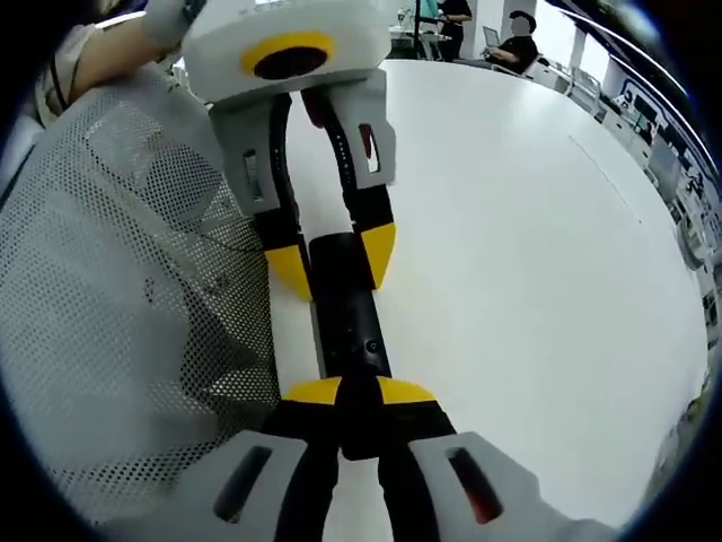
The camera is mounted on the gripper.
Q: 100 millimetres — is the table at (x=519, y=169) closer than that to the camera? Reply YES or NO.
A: NO
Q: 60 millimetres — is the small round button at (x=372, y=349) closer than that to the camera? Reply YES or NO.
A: NO
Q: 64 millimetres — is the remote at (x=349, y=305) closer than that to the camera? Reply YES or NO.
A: NO
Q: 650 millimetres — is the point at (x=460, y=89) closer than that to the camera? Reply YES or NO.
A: YES
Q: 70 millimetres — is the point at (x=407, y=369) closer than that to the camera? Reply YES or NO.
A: NO
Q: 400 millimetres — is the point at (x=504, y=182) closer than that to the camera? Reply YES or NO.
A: YES
